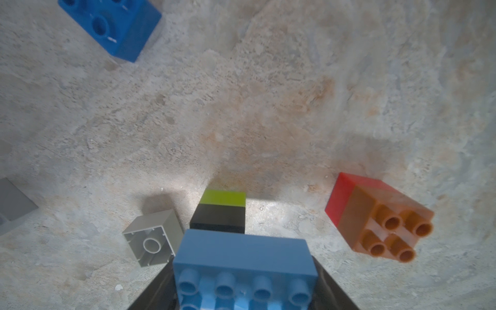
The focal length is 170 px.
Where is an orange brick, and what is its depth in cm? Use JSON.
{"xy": [384, 223], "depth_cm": 9.0}
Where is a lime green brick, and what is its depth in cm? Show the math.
Position in the image: (224, 196)
Edge pixels: (202, 196), (245, 199)
Size in pixels = √((245 − 202)² + (199 − 196)²) = 43 px
Actual size ≈ 3.2 cm
Depth = focal length × actual size / size in pixels = 170 × 3.2 / 43 = 12.7 cm
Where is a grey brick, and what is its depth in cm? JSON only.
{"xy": [153, 236], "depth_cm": 13.2}
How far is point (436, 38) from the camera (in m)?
0.10
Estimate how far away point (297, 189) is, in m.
0.13
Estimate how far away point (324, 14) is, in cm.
10.1
